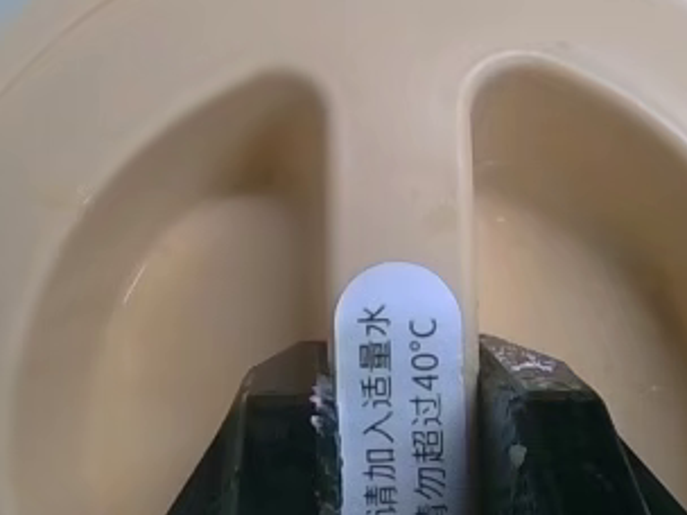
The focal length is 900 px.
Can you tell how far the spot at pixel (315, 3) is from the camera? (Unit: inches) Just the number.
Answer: 4.2
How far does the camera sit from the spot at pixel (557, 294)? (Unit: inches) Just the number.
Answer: 4.5
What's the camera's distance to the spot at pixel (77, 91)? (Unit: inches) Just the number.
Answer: 4.1
